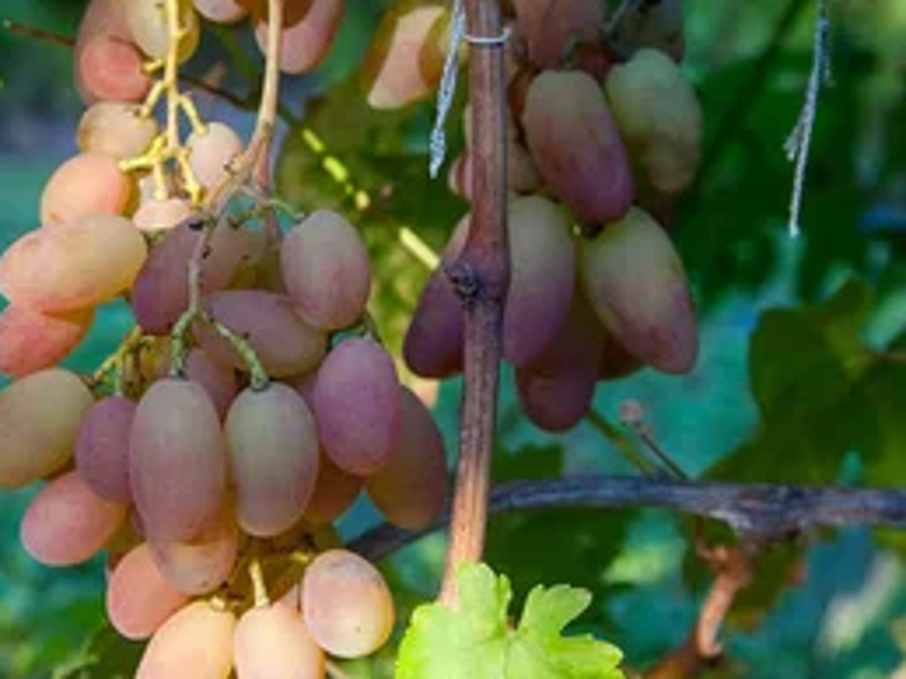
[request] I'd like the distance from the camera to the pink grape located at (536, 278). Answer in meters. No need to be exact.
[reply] About 0.54 meters
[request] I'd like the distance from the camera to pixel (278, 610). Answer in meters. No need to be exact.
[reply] About 0.52 meters
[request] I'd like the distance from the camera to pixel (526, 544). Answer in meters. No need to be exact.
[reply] About 0.73 meters
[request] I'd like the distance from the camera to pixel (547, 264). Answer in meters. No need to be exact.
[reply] About 0.54 meters
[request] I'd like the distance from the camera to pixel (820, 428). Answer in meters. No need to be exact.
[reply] About 0.80 meters
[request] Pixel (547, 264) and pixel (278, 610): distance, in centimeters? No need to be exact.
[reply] About 8 centimeters
